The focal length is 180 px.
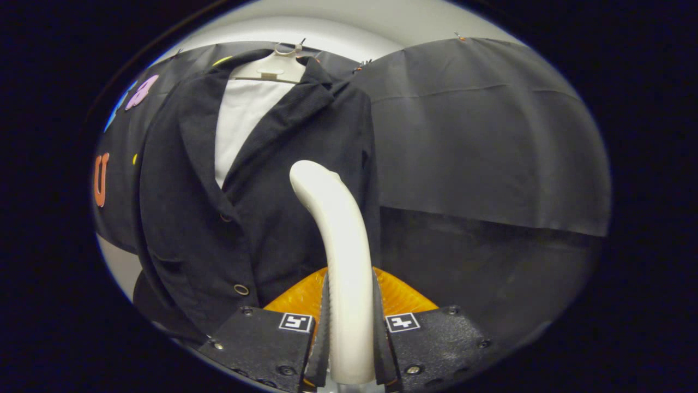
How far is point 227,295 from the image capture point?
0.16 meters

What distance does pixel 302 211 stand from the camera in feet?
0.74

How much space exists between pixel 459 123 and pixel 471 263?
1.240 ft

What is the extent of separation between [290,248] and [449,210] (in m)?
0.34

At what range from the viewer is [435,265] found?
0.38 meters

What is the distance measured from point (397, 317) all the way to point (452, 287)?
1.330ft

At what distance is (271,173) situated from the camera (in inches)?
8.06

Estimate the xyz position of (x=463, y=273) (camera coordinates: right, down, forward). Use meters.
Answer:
(0.264, 0.208, 0.322)

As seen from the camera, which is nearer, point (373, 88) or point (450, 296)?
point (450, 296)

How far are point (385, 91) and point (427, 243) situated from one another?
1.851ft

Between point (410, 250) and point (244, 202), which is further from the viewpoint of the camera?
point (410, 250)

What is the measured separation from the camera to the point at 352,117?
24.7 cm

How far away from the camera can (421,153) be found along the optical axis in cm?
40.0

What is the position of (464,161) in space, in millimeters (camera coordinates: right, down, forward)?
(242, -93, 322)

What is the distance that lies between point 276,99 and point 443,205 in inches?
15.92

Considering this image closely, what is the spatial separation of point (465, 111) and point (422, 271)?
47.4 cm

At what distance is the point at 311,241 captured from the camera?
0.23 metres

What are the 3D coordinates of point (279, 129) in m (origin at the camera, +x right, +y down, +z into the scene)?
(-0.094, -0.099, 0.191)

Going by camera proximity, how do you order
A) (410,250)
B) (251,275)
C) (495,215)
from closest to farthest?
(251,275), (495,215), (410,250)

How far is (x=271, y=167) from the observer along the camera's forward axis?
20.3 centimetres

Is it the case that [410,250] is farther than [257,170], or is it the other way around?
[410,250]

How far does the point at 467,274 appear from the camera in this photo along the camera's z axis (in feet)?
1.04

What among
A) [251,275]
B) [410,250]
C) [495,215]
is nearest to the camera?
[251,275]
